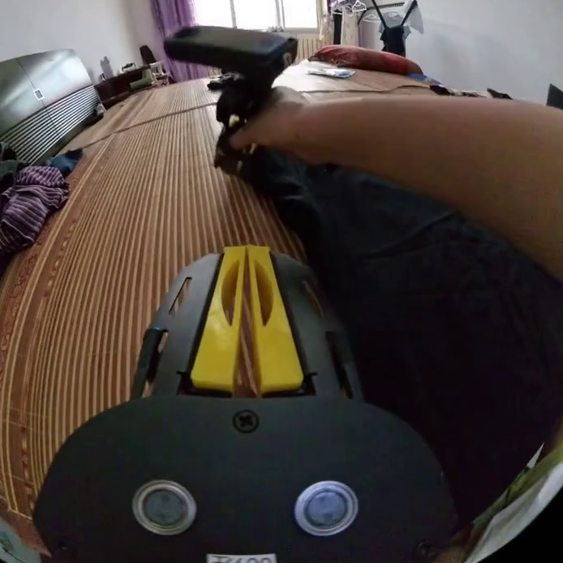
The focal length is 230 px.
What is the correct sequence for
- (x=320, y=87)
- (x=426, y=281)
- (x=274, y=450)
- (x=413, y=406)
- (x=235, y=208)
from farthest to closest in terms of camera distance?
(x=320, y=87)
(x=235, y=208)
(x=426, y=281)
(x=413, y=406)
(x=274, y=450)

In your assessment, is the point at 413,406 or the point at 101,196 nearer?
the point at 413,406

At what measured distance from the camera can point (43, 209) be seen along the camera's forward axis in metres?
0.29

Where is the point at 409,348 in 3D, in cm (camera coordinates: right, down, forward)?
(12.4, 6.6, 20.2)

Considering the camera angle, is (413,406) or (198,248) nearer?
(413,406)

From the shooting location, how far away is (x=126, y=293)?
0.23 m

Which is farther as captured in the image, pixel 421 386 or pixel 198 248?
pixel 198 248

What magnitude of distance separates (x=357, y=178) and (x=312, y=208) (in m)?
0.10

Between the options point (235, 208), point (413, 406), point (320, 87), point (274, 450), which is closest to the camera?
point (274, 450)

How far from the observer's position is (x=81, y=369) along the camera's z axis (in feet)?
0.58

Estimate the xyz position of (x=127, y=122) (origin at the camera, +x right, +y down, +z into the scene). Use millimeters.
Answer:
(-593, -620, 617)

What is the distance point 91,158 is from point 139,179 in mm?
321

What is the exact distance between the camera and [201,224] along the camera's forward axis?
0.30 m

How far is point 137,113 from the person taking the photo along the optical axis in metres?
0.68

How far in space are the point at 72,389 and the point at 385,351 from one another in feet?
1.04

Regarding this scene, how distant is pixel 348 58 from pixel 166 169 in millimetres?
1376

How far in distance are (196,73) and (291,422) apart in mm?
4129

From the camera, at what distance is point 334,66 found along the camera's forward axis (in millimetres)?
973

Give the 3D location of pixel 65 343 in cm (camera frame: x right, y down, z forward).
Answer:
(-24.7, 8.6, 18.7)

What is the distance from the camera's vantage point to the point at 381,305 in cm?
22.6

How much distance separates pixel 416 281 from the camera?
238mm

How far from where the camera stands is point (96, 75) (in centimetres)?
99.7

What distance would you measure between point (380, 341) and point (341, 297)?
2.27 inches
